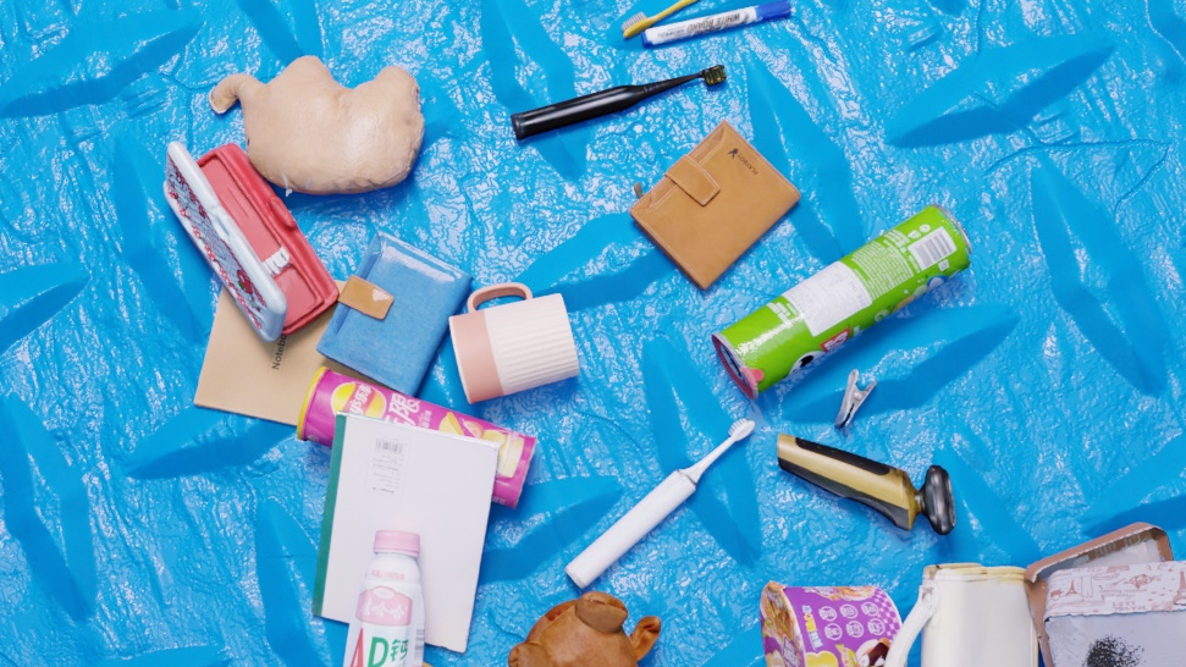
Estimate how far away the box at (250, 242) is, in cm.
105.0
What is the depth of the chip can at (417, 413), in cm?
102.6
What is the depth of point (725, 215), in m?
1.047
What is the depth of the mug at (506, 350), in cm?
104.2
